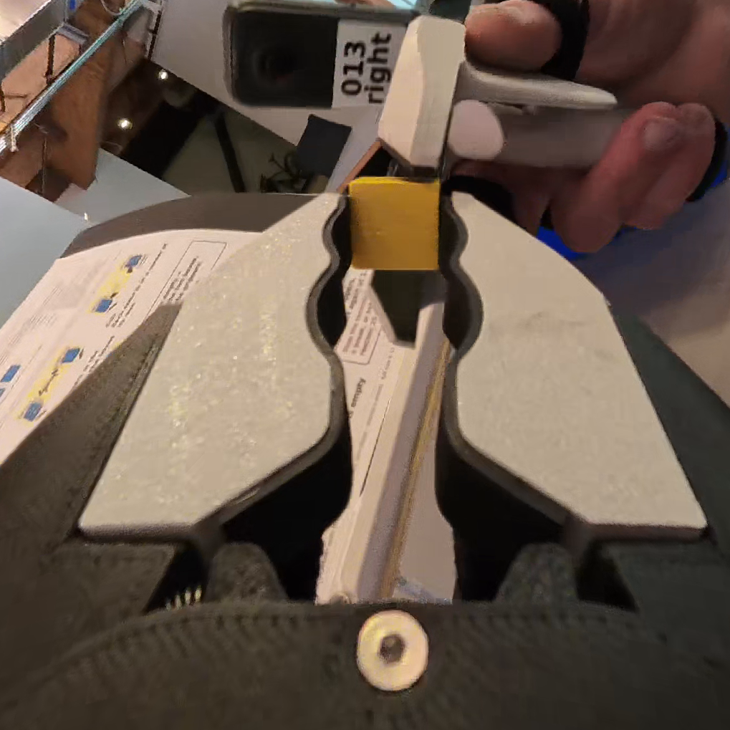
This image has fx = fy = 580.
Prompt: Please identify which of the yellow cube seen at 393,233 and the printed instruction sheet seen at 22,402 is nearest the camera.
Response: the yellow cube

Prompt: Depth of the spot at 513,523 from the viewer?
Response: 7.1 centimetres

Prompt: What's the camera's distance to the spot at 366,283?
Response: 38.6 centimetres

